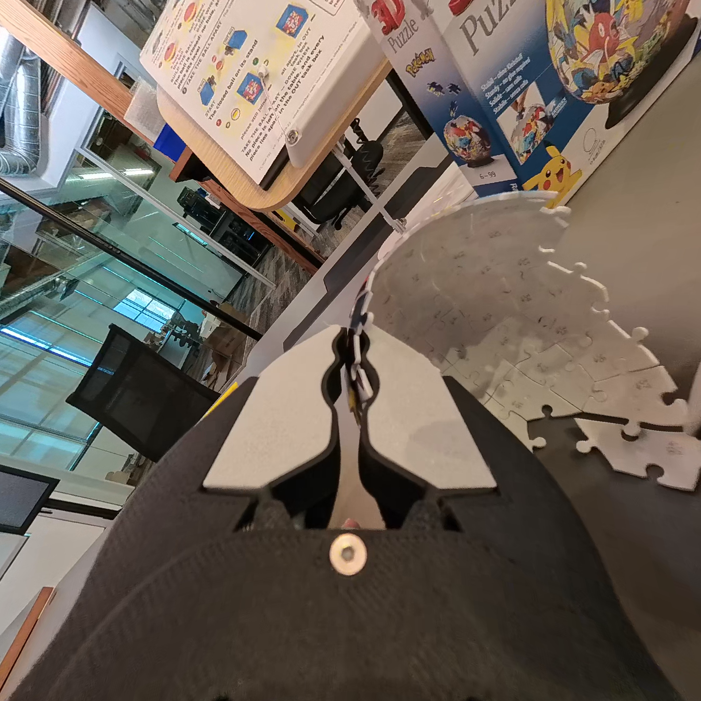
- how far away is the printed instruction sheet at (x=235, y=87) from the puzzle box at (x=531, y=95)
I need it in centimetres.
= 26.6
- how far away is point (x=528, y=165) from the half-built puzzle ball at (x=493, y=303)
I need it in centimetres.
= 11.3
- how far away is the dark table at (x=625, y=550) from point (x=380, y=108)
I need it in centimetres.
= 448.7
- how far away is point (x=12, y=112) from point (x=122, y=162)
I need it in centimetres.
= 227.2
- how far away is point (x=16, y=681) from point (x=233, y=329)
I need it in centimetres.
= 349.3
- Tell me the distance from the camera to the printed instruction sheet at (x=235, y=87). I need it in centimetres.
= 28.7
